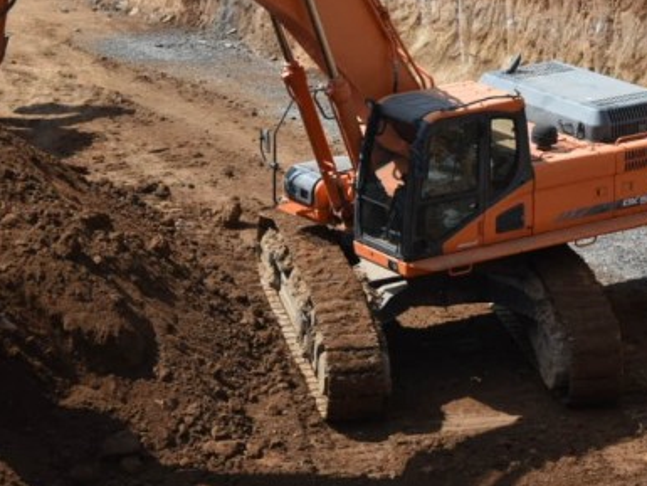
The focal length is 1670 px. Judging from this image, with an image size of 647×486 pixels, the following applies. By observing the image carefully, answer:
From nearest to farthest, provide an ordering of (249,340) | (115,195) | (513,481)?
(513,481), (249,340), (115,195)

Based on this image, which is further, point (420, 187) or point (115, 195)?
point (115, 195)

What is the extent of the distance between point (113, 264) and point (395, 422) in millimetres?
2920

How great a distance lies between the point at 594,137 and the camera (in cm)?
1432

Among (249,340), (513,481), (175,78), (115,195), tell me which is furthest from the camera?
(175,78)

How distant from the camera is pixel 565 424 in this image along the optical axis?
1355 cm

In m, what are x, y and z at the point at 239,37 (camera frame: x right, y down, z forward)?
(-1.44, -3.51, 28.56)

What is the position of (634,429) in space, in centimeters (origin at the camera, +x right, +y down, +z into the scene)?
(249, 150, 1343)

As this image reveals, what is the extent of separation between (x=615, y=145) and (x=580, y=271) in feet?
3.78

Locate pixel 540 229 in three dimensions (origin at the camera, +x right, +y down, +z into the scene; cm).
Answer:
(180, -11, 1386)

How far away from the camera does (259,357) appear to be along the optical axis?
47.9 ft

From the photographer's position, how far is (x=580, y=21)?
2066 centimetres

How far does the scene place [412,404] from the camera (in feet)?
46.0

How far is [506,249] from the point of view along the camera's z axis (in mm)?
13692

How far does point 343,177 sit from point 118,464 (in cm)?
346

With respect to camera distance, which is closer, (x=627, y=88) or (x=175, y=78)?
(x=627, y=88)

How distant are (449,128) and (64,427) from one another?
3751mm

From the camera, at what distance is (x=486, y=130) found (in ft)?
43.9

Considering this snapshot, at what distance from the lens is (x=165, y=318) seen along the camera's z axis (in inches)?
566

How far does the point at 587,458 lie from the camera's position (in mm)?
12950

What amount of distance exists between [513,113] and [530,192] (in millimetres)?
702

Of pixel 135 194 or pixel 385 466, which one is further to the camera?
pixel 135 194

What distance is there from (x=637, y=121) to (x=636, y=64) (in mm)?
5343
